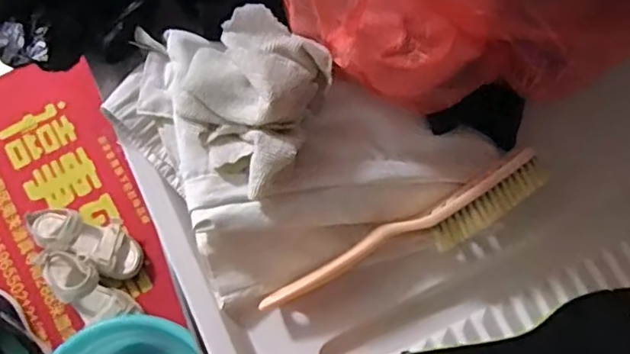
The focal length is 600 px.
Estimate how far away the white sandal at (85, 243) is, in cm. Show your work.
Edges: (27, 214), (143, 264)
Real span parallel to the image plane ≈ 27.4 cm
Apparent span = √((143 - 27)² + (264 - 214)²) = 126 px
Depth = focal length × real span / apparent span = 600 × 27.4 / 126 = 130.5 cm
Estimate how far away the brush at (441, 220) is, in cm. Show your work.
Edges: (259, 310), (536, 154)
Real span parallel to the image plane ≈ 23.1 cm
Apparent span = √((536 - 259)² + (310 - 154)²) = 318 px
Depth = focal length × real span / apparent span = 600 × 23.1 / 318 = 43.6 cm
